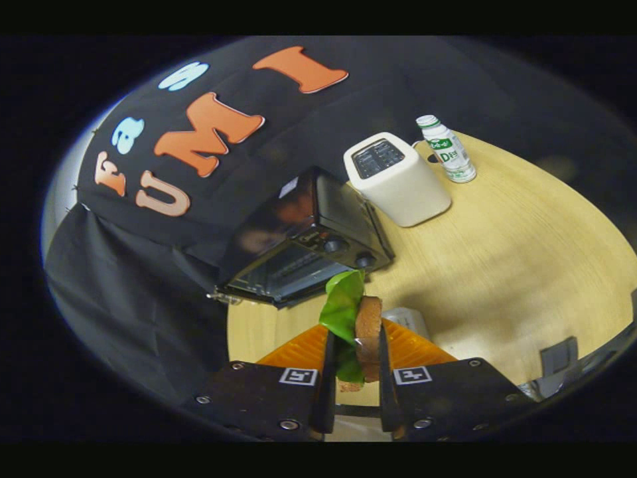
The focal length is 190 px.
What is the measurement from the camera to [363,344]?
107 mm

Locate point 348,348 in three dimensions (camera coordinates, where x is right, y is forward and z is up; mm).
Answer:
(22, 112, -79)

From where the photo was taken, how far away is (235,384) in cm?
5.3

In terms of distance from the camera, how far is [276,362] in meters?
0.08

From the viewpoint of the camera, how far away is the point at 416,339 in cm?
9.4

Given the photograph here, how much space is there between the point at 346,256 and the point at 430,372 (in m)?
0.26

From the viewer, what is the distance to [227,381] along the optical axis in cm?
5.3

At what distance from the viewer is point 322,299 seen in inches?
17.32

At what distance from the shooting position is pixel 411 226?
0.36m

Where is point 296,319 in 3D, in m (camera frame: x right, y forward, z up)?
(-0.058, 0.460, -0.216)

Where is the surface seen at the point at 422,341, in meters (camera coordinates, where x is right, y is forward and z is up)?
(0.069, 0.089, -0.067)

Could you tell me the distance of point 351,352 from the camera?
11.1 cm

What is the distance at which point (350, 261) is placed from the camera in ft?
1.05
